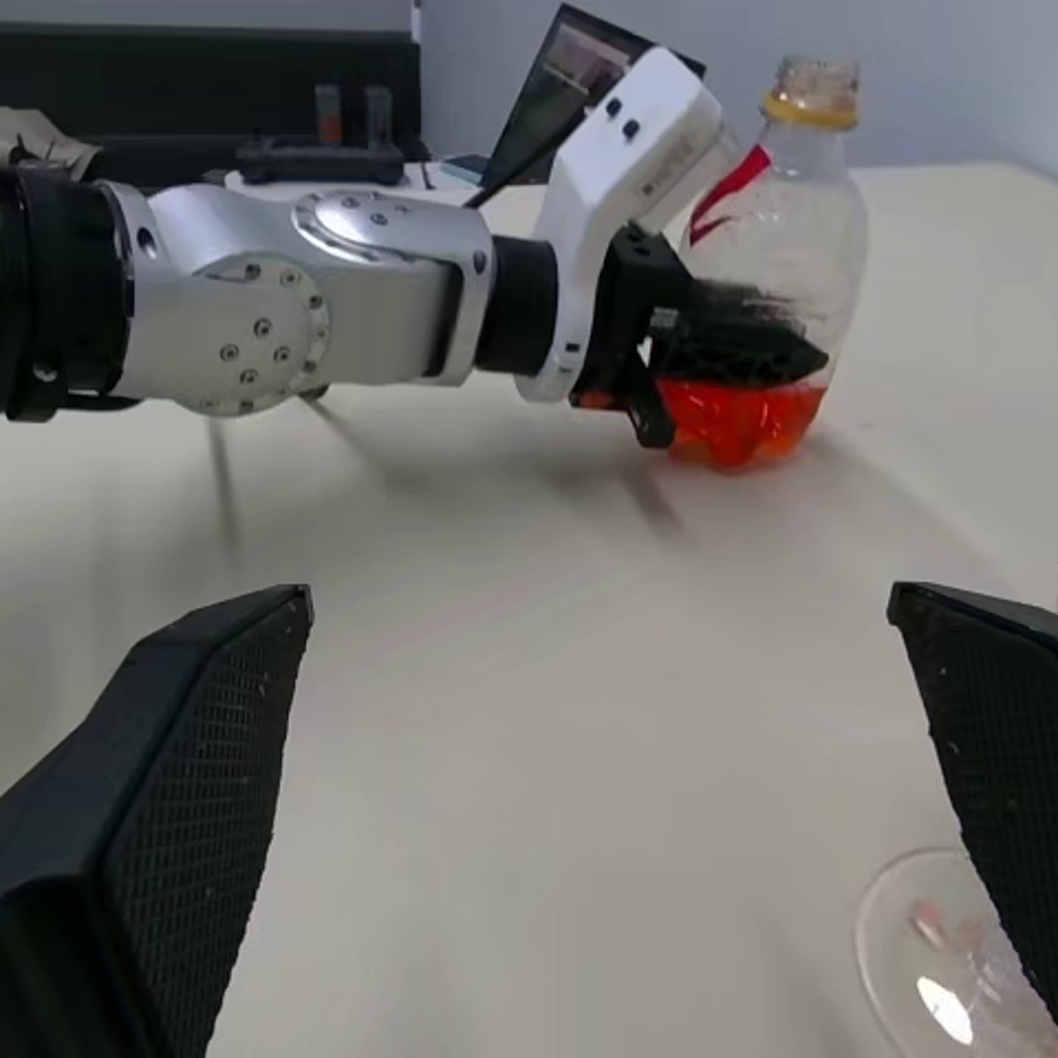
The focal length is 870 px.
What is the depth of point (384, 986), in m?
0.199
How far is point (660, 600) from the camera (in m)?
0.305
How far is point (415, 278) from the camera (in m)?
0.282
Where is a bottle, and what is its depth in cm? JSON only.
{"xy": [779, 230], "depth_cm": 29.9}
